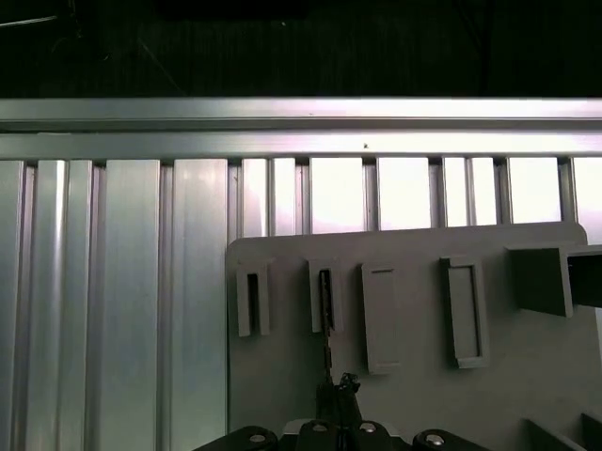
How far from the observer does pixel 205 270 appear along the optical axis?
0.208 meters

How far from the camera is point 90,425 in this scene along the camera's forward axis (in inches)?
7.95

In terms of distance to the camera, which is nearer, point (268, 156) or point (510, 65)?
point (268, 156)

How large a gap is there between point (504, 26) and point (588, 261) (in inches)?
43.56

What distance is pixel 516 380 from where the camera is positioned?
0.206 meters

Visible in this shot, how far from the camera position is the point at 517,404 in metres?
0.205

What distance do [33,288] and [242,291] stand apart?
12.0 cm

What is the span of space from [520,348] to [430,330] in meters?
0.053

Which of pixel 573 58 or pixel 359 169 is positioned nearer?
pixel 359 169

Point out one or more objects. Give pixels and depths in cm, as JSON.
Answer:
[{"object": "slotted post", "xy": [324, 298], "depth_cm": 18.7}]

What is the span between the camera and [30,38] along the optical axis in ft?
3.216

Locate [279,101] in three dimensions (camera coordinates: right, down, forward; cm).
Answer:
(-1.2, -7.4, 21.4)

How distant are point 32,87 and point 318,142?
1.101 meters

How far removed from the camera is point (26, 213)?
206 millimetres

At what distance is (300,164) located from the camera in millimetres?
218

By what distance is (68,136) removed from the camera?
21.0 cm

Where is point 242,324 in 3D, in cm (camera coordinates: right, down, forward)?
(-2.9, 4.7, 18.1)
